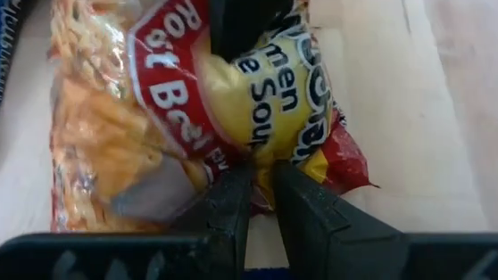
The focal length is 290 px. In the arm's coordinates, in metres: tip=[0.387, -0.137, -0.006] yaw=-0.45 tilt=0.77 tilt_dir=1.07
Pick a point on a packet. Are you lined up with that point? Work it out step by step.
Packet: at (168, 114)
Where the gripper would land, going straight down: (262, 172)
Offset right in the picture ≈ -0.029 m
Offset up in the picture ≈ 0.006 m
Picture right, in the arm's axes = (cos(yaw), sin(yaw)) = (cos(-0.45), sin(-0.45)) = (0.900, -0.435)
Picture up, in the arm's axes = (-sin(yaw), cos(yaw)) = (0.435, 0.900)
Move = offset right * picture right + offset up * picture up = -0.029 * (0.900, -0.435) + 0.006 * (0.435, 0.900) = (-0.023, 0.018) m
Target = tip + move = (0.387, -0.137) + (-0.023, 0.018) = (0.364, -0.119) m
Length of the move = sqrt((-0.023)^2 + 0.018^2) = 0.029 m
Lined up (within 0.02 m)? 0.029 >= 0.02, so no
